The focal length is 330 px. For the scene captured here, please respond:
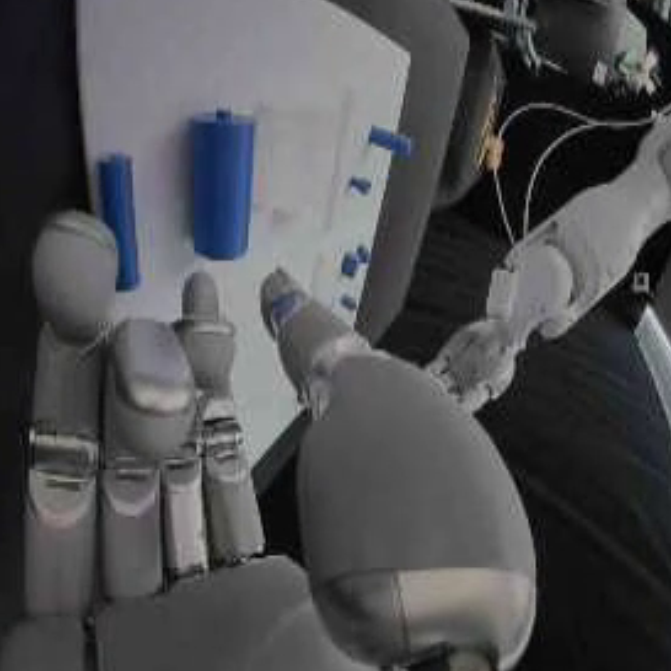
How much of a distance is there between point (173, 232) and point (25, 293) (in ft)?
0.27

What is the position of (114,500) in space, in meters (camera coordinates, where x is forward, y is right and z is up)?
(0.068, -0.057, -0.034)

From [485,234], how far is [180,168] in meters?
3.14

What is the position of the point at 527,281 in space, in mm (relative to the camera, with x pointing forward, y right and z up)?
(405, 254, 59)

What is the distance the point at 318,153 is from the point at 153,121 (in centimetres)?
15.6

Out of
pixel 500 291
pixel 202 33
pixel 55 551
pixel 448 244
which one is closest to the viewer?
pixel 55 551

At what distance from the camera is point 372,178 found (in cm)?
37.6

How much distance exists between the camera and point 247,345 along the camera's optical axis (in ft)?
0.90

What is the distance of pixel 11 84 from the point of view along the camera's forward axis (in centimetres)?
6.9

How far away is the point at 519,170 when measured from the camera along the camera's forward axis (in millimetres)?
2746

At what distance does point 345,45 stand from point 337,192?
0.11 metres

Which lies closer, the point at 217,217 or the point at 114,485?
the point at 114,485

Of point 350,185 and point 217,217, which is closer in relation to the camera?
point 217,217

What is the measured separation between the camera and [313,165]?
0.26 metres

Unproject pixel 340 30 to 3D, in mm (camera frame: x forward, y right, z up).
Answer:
(229, 13, 196)

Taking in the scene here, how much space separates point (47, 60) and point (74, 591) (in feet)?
0.49

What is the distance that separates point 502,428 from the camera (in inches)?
48.49

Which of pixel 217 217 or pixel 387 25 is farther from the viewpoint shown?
pixel 387 25

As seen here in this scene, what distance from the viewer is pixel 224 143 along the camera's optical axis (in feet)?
0.46

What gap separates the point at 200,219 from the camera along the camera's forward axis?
15.9 centimetres

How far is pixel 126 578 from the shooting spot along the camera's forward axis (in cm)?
6.5

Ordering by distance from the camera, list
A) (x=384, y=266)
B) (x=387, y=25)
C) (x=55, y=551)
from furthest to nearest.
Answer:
(x=384, y=266), (x=387, y=25), (x=55, y=551)

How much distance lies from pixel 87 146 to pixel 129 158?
0.02 m
